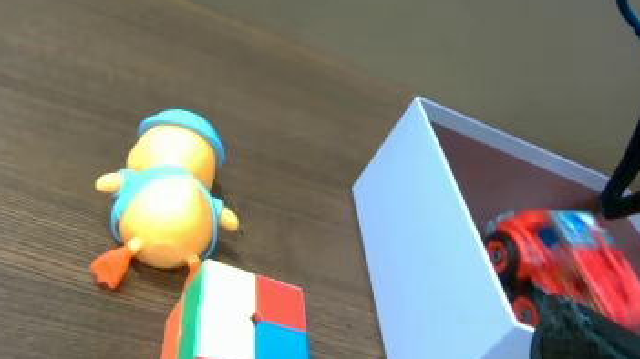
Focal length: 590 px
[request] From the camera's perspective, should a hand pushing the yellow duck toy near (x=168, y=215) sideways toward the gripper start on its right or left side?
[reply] left
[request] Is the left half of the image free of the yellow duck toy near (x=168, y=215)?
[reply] no
